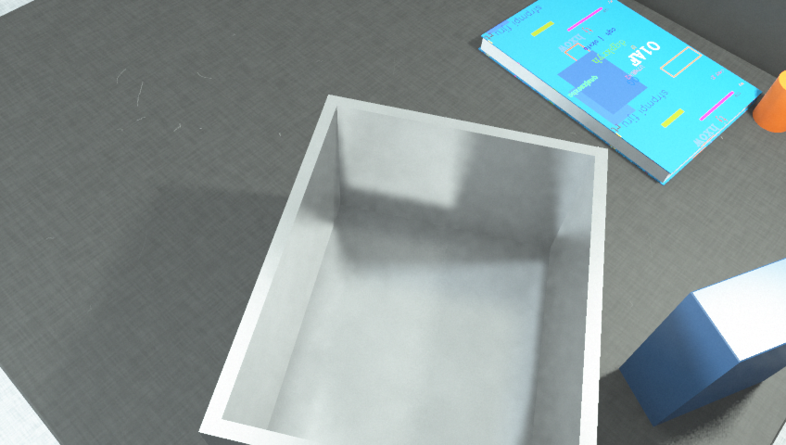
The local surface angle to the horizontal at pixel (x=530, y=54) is 0 deg.
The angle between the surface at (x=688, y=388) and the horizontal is 90 deg.
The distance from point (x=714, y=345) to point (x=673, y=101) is 326 mm.
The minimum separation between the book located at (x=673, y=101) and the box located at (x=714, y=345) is 143 mm.
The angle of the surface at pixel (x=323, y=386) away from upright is 90 deg.
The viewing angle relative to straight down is 34 deg.
